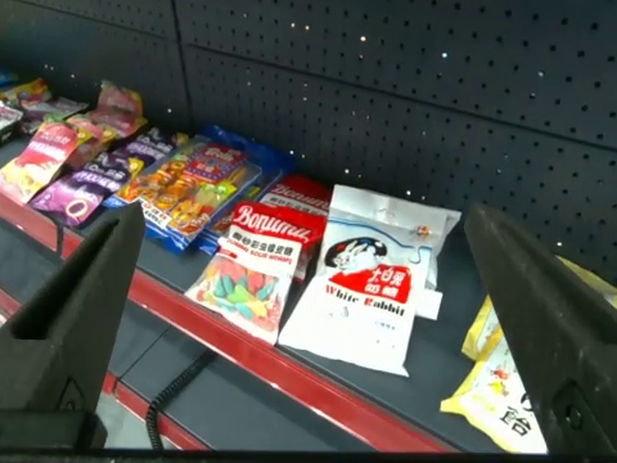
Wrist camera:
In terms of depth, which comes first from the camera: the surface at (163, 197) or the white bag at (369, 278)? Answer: The white bag at (369, 278)
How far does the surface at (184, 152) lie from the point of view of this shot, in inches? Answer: 26.0 in
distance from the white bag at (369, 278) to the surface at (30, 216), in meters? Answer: 0.512 m
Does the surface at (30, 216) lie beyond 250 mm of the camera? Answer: Yes
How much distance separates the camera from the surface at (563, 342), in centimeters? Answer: 8.6 cm
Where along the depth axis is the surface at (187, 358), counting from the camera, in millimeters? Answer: 863 mm
